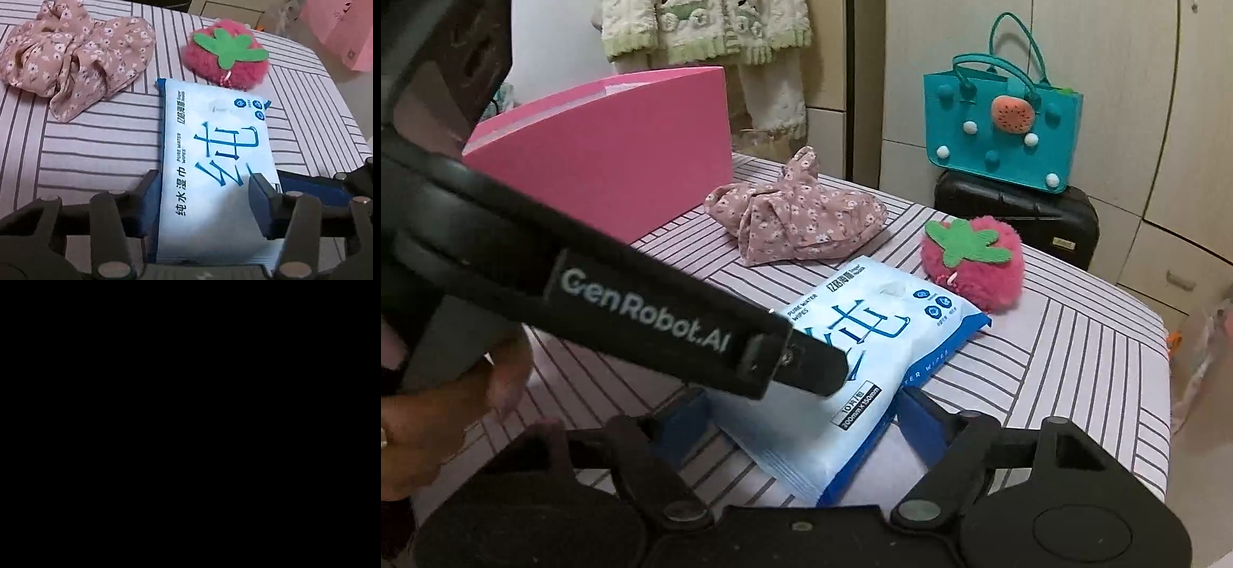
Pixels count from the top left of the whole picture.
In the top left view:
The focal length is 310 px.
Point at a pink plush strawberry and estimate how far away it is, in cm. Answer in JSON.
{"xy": [229, 55], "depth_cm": 22.6}
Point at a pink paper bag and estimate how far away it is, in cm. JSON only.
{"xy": [353, 18], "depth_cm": 76.5}
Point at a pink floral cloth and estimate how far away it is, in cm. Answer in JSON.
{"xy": [76, 55], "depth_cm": 15.0}
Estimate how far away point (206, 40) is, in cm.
22.6
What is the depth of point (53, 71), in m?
0.148
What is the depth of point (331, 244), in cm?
17.6
